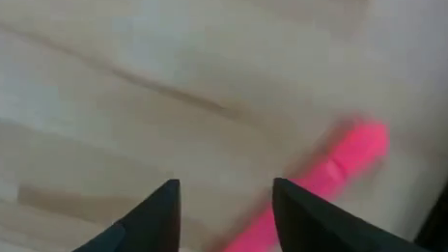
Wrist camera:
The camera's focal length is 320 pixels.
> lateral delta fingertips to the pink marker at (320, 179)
right by 4.6 cm
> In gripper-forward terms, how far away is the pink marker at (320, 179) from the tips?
4.2 cm
